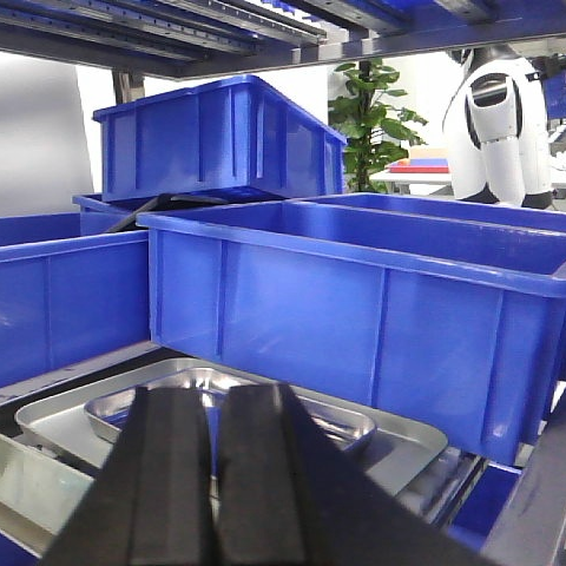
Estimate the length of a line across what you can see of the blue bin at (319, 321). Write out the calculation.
True size: about 46.1 cm
Edge pixels: (151, 300), (557, 351)
Size in the image = sqrt((557 - 151)^2 + (351 - 300)^2) = 409 px
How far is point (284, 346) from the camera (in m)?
0.645
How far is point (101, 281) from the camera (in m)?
0.744
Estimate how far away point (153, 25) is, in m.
1.014
